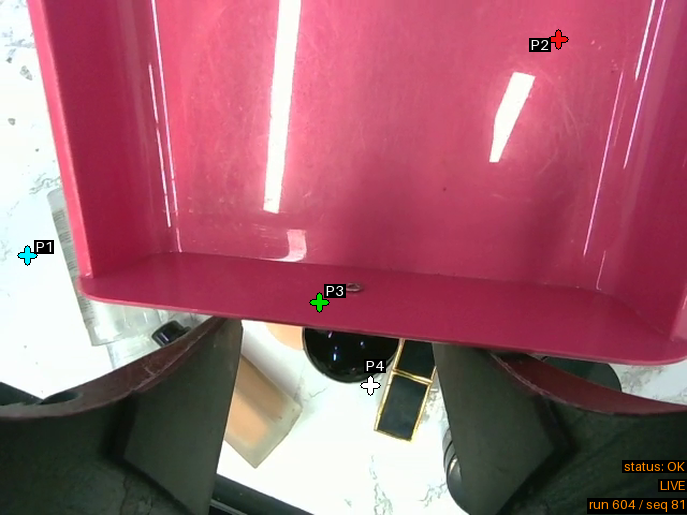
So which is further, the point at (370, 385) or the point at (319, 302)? The point at (370, 385)
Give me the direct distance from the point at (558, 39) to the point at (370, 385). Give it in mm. 199 millimetres
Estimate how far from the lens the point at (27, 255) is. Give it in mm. 290 millimetres
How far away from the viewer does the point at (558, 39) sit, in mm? 114 millimetres
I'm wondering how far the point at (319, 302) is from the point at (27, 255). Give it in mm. 270 millimetres
